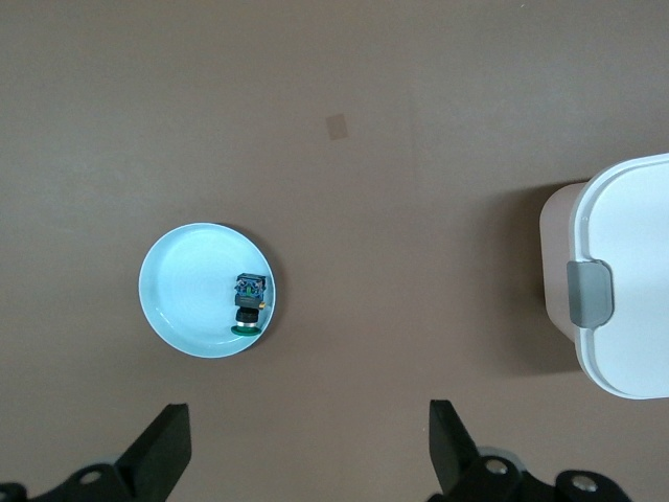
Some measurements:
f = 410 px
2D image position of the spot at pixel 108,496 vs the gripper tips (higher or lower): lower
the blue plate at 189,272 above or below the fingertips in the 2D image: above
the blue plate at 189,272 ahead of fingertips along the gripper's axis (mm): 387
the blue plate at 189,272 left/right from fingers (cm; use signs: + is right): -19.1
